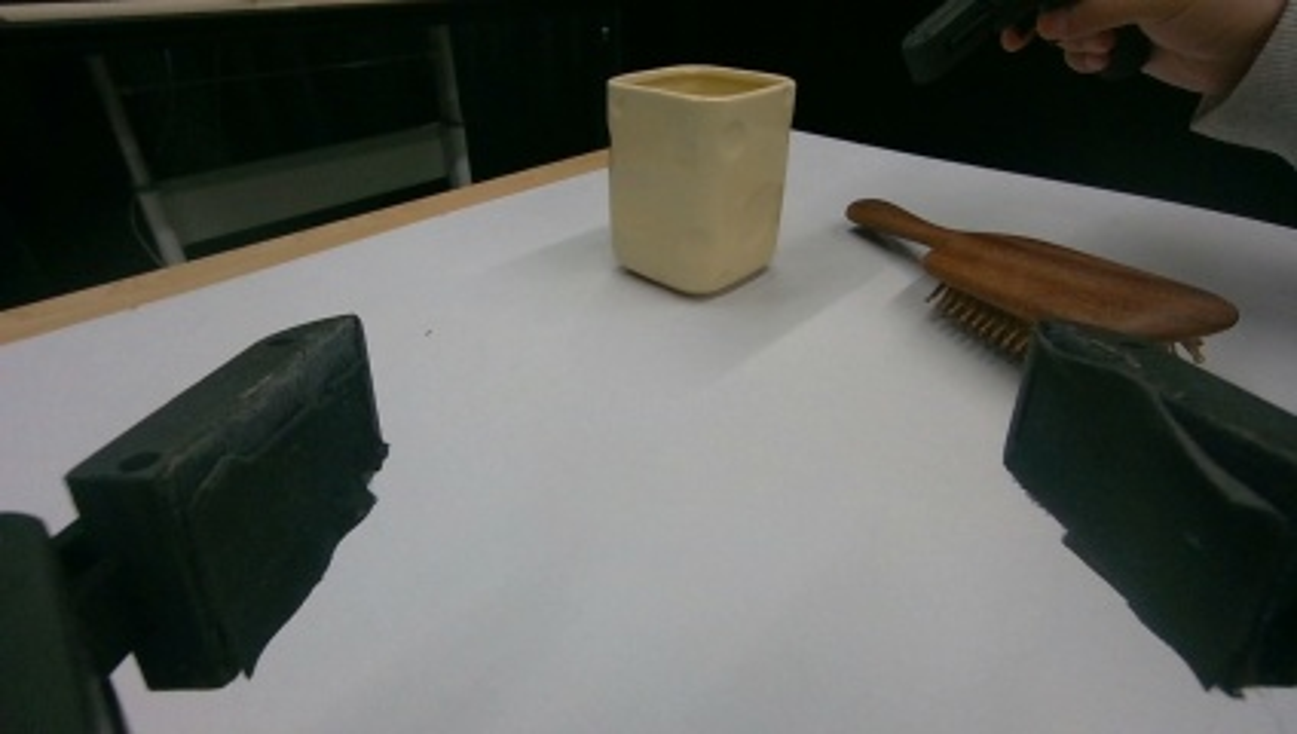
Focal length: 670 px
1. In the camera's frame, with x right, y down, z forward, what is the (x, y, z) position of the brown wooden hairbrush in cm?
(19.2, -4.0, 31.1)
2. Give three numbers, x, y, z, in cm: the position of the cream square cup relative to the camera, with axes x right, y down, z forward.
(2.7, -9.7, 33.5)
